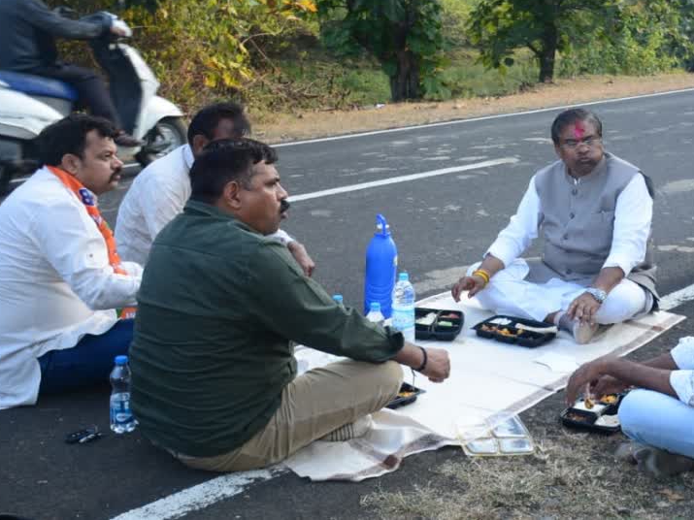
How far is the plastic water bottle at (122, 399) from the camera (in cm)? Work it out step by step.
Edge pixels: (115, 356), (125, 433)
True size ≈ 32.7 cm
Apparent size = √((125 - 115)² + (433 - 356)²) = 78 px
Focal length ≈ 1080 px
Depth = focal length × true size / apparent size = 1080 × 32.7 / 78 = 452.8 cm
